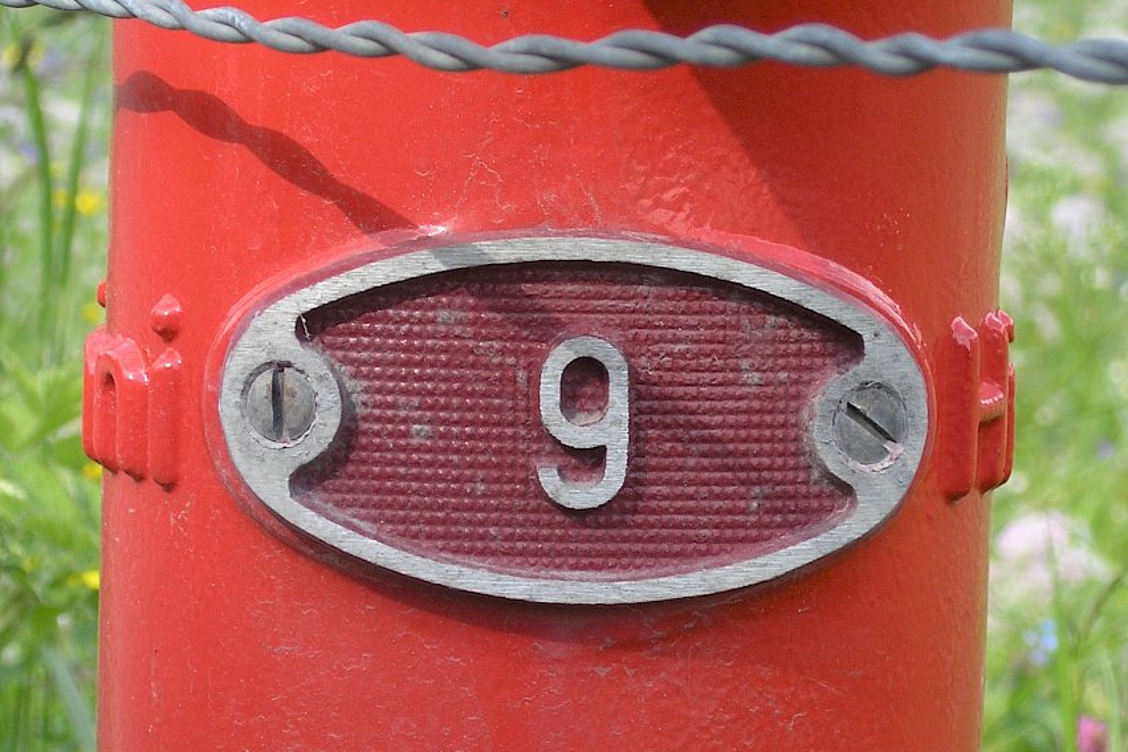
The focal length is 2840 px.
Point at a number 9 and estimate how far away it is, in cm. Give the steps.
Pixel: (590, 433)
Edge pixels: (585, 508), (589, 336)
Size in pixels = √((589 - 585)² + (508 - 336)²) = 172 px
Physical size ≈ 3.0 cm
Distance = focal length × physical size / size in pixels = 2840 × 3.0 / 172 = 49.5 cm
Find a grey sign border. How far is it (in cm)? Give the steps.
Pixel: (582, 251)
Edge pixels: (220, 398), (928, 423)
Size in pixels = √((928 - 220)² + (423 - 398)²) = 708 px
Physical size ≈ 12.2 cm
Distance = focal length × physical size / size in pixels = 2840 × 12.2 / 708 = 48.9 cm
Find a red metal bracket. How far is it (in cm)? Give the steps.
Pixel: (134, 399)
Edge pixels: (131, 478), (155, 303)
Size in pixels = √((155 - 131)² + (478 - 303)²) = 177 px
Physical size ≈ 3.2 cm
Distance = focal length × physical size / size in pixels = 2840 × 3.2 / 177 = 51.3 cm
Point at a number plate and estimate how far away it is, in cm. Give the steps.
Pixel: (571, 418)
Edge pixels: (210, 403), (928, 423)
Size in pixels = √((928 - 210)² + (423 - 403)²) = 718 px
Physical size ≈ 12.4 cm
Distance = focal length × physical size / size in pixels = 2840 × 12.4 / 718 = 49.0 cm
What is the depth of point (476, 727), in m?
0.499
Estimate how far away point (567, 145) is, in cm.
49.1
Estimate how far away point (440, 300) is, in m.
0.489
